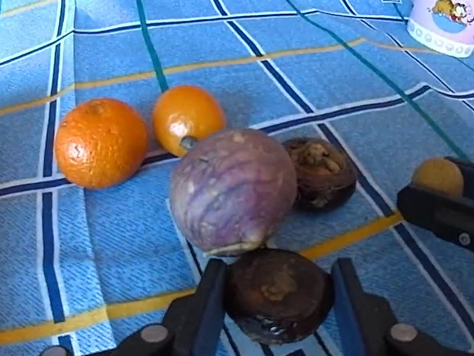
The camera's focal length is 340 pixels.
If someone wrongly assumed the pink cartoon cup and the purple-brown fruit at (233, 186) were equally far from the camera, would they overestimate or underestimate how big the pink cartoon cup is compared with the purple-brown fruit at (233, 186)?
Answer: underestimate
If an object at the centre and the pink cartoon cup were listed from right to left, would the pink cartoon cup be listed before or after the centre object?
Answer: before
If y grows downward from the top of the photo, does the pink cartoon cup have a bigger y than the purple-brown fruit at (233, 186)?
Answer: no
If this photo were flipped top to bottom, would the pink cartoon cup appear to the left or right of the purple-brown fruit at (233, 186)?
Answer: right
